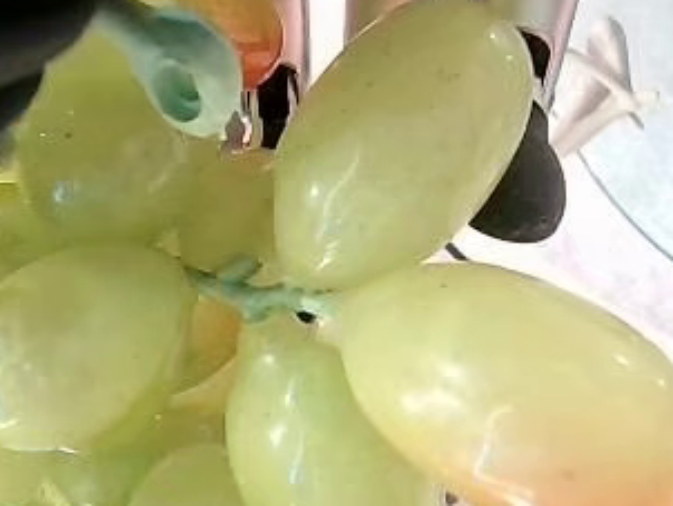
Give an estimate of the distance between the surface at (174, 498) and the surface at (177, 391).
15 millimetres
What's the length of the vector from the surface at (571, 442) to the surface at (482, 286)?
20 millimetres
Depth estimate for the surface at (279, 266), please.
95 millimetres
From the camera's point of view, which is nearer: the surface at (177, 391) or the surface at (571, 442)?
The surface at (571, 442)
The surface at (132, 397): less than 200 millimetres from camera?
Yes
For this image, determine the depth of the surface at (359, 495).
82 millimetres
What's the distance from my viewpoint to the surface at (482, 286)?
84 millimetres
